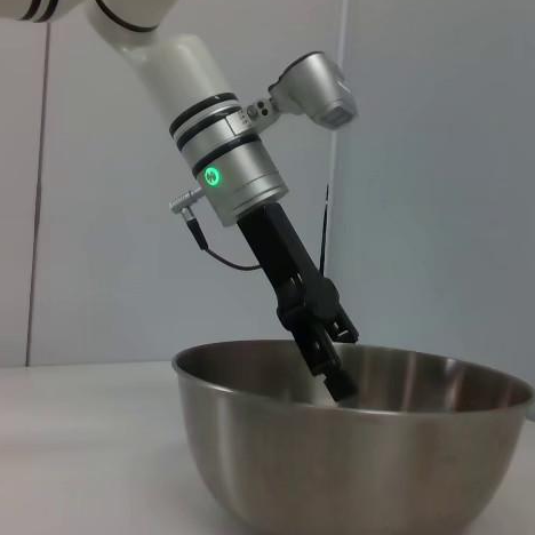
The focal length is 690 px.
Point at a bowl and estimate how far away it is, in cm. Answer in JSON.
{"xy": [408, 460], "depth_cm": 33.9}
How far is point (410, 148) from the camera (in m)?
0.870
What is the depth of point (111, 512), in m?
0.439
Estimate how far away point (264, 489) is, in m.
0.359
